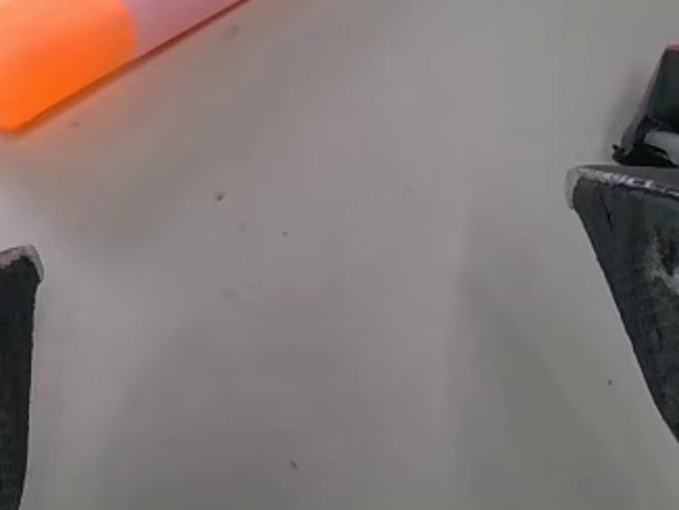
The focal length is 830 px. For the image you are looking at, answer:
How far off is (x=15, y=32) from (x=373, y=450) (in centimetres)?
10.0

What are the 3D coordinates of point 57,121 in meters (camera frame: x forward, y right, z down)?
(0.151, -0.054, -0.026)

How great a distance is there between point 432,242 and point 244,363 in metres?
0.04

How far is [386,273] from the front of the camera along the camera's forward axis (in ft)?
0.46

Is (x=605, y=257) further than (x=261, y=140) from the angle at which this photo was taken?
No

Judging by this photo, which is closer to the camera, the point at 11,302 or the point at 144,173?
the point at 11,302

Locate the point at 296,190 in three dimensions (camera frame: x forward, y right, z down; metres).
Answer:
(0.152, -0.008, -0.012)

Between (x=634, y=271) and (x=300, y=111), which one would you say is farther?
(x=300, y=111)

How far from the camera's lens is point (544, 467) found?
0.398 feet

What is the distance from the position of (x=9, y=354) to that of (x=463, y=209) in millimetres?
94

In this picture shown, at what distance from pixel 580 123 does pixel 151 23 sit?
3.71 inches

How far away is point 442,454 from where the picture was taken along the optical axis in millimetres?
120

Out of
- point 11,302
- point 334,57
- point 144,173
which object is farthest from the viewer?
point 334,57

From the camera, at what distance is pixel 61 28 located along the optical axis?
15.3cm

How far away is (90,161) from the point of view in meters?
0.14

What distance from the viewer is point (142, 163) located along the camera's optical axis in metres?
0.15

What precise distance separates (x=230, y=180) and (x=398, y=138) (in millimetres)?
38

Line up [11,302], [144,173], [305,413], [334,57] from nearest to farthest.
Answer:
[11,302]
[305,413]
[144,173]
[334,57]

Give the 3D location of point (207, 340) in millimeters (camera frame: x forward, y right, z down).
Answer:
(124, -20, 13)

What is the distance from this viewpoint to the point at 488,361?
0.434ft

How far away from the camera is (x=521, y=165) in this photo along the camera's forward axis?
17.1 cm

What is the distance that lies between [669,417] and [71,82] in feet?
0.39

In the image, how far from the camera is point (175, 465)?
109 mm
